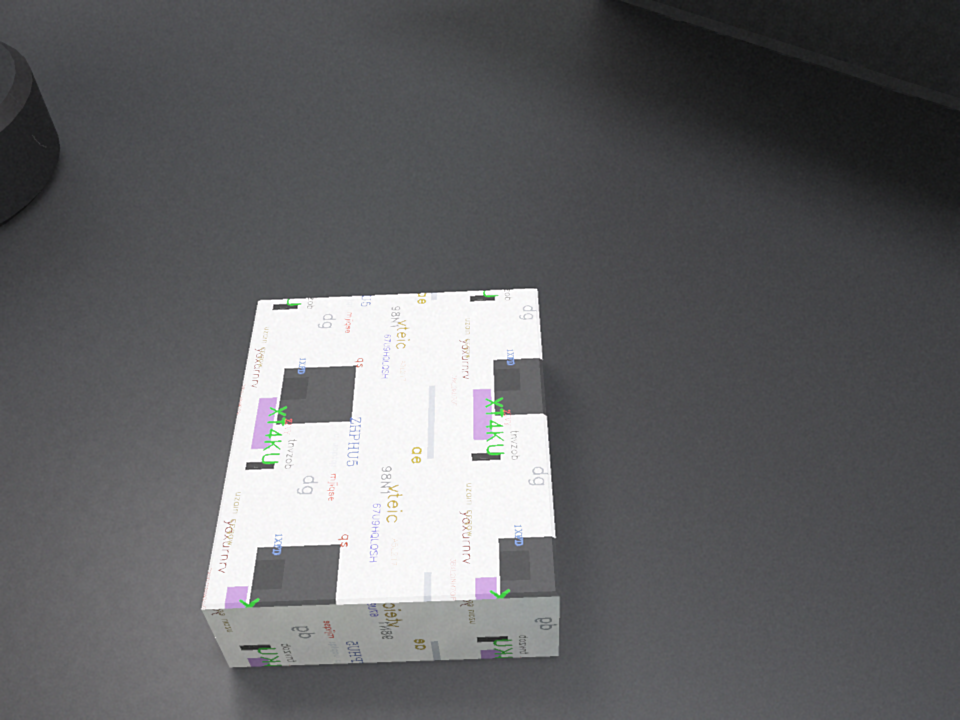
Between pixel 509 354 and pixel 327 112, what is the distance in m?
0.164

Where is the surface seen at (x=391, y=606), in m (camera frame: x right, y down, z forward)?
(-0.018, 0.051, 0.216)

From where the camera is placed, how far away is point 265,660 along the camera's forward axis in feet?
0.763

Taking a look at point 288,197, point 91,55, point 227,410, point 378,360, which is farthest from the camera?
point 91,55

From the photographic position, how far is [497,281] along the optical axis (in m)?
0.317

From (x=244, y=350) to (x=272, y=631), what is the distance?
0.102 metres

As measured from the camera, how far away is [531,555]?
22.0 cm

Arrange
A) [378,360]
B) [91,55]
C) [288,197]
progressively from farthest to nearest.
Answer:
[91,55] > [288,197] > [378,360]

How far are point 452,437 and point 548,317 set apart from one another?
7.5cm

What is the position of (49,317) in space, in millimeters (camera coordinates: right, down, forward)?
(-129, -13, 315)

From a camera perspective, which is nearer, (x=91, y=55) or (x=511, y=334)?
(x=511, y=334)

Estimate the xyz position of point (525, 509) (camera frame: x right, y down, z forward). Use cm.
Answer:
(1.0, 3.2, 22.8)

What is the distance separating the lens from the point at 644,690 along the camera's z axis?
22.7cm

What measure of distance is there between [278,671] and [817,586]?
0.124m

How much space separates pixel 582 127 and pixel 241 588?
0.707ft

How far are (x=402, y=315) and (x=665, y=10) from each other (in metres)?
0.210

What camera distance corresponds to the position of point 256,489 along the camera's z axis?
235 millimetres

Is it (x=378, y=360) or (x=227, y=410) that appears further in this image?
(x=227, y=410)

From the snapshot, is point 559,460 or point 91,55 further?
point 91,55

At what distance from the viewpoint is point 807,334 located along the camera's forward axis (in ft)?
0.971

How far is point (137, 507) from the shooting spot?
26.6 cm

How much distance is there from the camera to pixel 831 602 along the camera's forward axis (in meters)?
0.240

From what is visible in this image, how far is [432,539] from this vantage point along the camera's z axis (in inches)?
8.80
